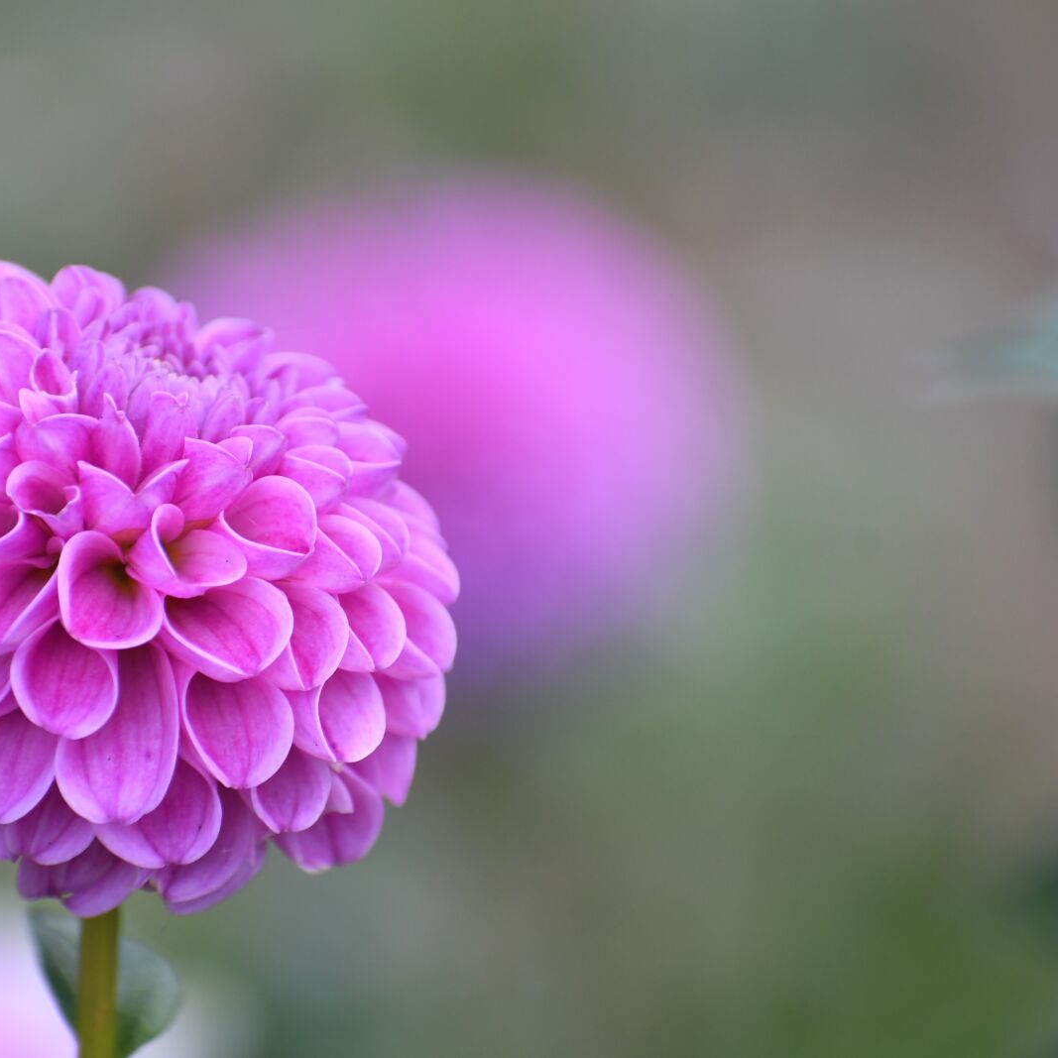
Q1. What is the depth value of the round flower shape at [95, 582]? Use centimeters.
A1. Approx. 27.3 centimeters.

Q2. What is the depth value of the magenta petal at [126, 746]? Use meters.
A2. Approx. 0.262 meters.

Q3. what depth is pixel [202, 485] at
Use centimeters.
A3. Approx. 27.1 centimeters.

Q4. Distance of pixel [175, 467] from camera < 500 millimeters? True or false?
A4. True.

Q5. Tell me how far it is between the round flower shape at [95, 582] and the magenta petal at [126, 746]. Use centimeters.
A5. Approx. 2.1 centimeters.

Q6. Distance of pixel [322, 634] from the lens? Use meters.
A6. Approx. 0.266 meters.

